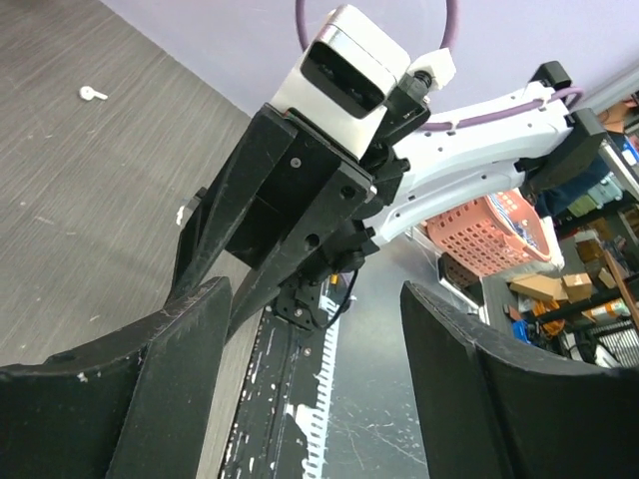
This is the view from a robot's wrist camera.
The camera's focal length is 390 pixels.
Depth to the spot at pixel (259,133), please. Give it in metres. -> About 0.194 metres.
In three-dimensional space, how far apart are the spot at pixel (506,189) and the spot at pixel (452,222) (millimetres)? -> I get 451 millimetres.
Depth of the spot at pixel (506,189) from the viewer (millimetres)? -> 458 millimetres.
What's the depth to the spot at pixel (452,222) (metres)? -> Depth: 0.900 metres.
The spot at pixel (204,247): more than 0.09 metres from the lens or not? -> yep
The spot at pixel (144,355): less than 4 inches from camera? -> yep
